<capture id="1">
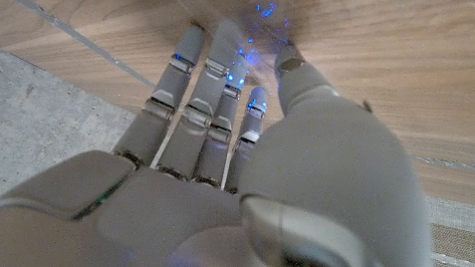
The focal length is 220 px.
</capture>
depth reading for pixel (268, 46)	11.9 cm.
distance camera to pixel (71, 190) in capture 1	5.9 cm.
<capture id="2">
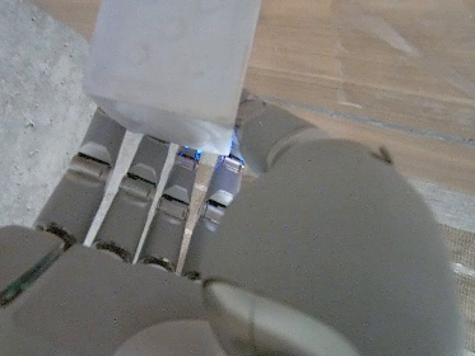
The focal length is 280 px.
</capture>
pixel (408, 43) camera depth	17.8 cm.
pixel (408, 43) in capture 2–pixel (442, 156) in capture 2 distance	23.3 cm.
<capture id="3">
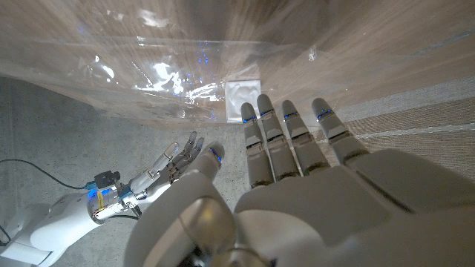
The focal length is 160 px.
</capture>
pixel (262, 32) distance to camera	13.9 cm.
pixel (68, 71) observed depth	17.3 cm.
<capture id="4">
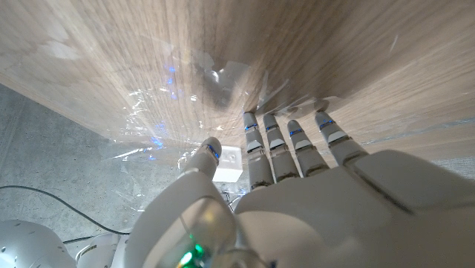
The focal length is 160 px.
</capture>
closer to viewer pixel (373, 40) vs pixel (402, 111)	Pixel (373, 40).
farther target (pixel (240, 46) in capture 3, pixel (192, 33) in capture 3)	Pixel (240, 46) in capture 3.
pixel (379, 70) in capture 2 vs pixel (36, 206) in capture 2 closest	Pixel (379, 70) in capture 2.
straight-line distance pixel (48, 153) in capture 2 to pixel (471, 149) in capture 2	50.4 cm.
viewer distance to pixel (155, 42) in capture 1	16.1 cm.
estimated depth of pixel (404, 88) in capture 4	12.2 cm.
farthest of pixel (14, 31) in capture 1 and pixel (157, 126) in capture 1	Pixel (14, 31) in capture 1.
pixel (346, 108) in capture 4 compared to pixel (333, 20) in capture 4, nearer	Pixel (333, 20) in capture 4.
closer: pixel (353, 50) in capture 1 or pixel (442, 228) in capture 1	Pixel (353, 50) in capture 1.
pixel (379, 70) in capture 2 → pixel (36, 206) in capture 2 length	46.0 cm.
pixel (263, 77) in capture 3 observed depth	23.6 cm.
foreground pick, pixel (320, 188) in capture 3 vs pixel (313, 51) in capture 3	Pixel (320, 188) in capture 3.
